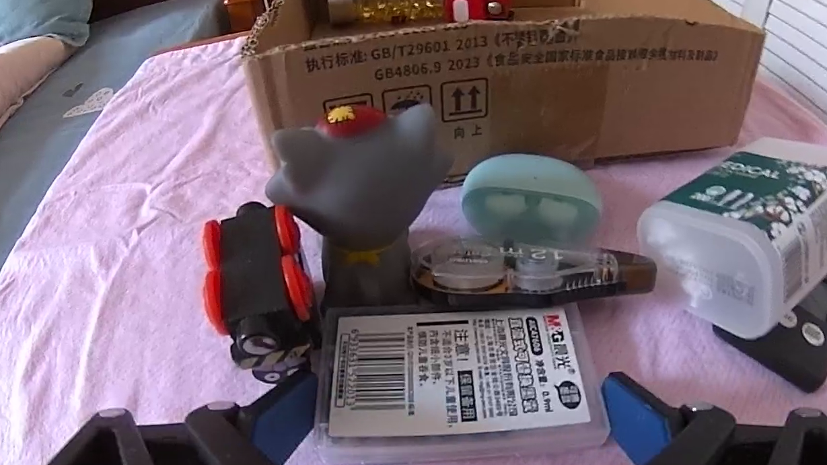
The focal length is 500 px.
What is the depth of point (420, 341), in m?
0.158
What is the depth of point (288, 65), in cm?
17.0
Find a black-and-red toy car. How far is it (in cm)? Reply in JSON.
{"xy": [256, 291], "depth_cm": 12.8}
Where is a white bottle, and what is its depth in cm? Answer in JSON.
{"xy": [745, 240], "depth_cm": 13.4}
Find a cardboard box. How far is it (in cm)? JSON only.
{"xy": [615, 60], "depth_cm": 20.0}
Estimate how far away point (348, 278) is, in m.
0.168
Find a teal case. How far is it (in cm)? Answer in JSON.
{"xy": [521, 198], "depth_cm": 19.6}
